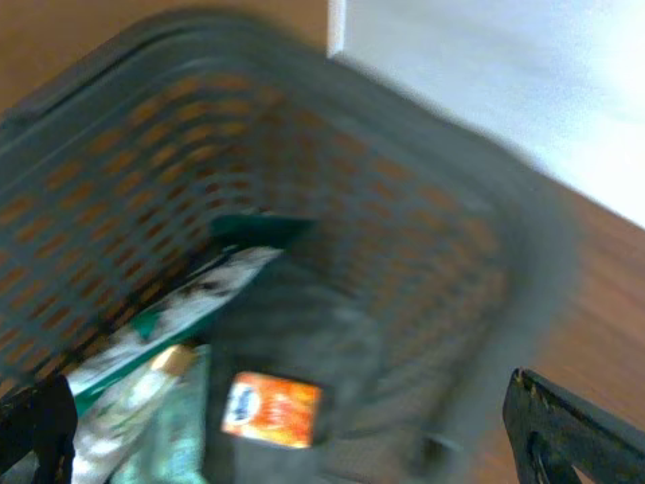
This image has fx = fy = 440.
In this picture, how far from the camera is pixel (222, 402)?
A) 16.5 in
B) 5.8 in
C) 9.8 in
A) 16.5 in
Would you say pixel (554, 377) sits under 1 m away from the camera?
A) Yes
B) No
A) Yes
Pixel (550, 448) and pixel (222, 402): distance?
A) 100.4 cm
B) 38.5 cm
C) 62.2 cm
B) 38.5 cm
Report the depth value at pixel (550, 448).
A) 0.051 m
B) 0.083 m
B) 0.083 m
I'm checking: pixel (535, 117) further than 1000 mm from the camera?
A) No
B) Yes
A) No
